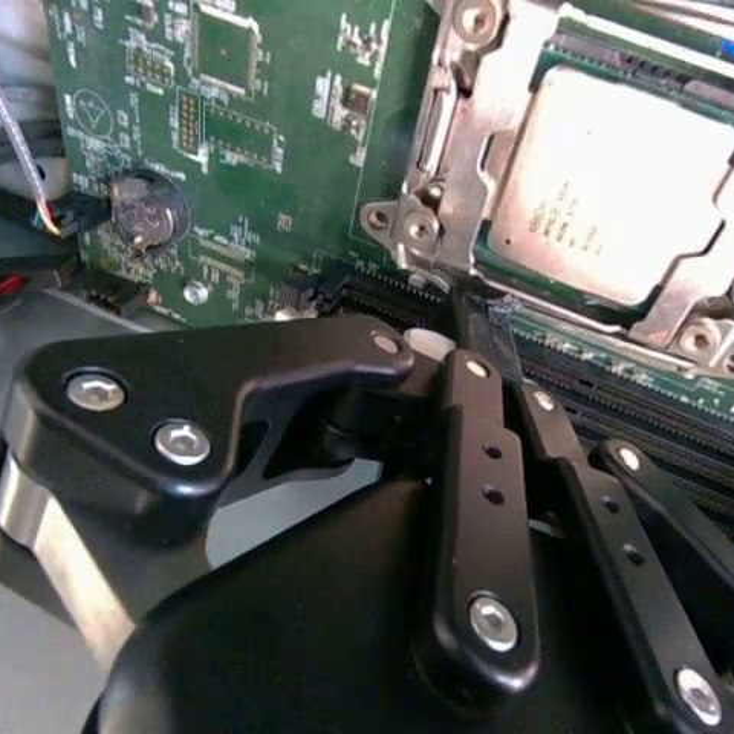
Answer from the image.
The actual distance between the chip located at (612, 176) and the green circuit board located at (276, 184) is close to 8.5 cm.
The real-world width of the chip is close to 4.4 cm.
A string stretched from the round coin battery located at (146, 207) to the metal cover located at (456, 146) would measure 9.3 cm.
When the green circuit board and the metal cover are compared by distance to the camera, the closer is the metal cover.
